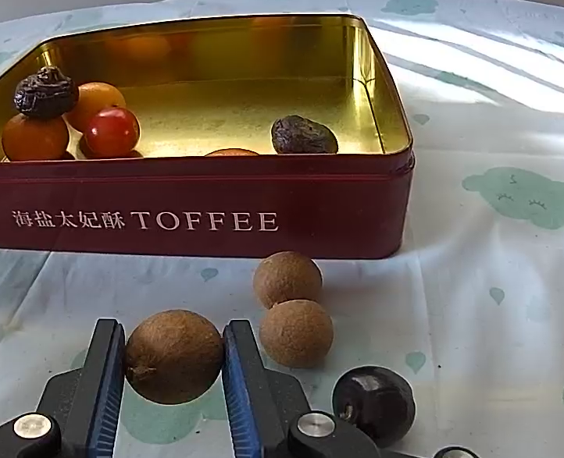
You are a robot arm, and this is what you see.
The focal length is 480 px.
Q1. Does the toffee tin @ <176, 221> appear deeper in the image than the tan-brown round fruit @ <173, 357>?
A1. yep

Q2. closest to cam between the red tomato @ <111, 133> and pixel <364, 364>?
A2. Comparing how far the red tomato @ <111, 133> and pixel <364, 364> are from the camera, the nearer is pixel <364, 364>.

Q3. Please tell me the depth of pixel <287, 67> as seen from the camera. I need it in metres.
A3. The camera's distance to pixel <287, 67> comes out to 0.328 meters.

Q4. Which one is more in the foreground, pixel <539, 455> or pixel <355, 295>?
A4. Between pixel <539, 455> and pixel <355, 295>, the one that comes first in depth is pixel <539, 455>.

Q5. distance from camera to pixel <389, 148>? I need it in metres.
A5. The camera is separated from pixel <389, 148> by 0.239 meters.

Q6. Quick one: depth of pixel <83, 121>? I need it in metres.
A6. Along the camera's viewing axis, pixel <83, 121> is 0.269 meters out.

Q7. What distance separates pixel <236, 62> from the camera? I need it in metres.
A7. Along the camera's viewing axis, pixel <236, 62> is 0.327 meters out.

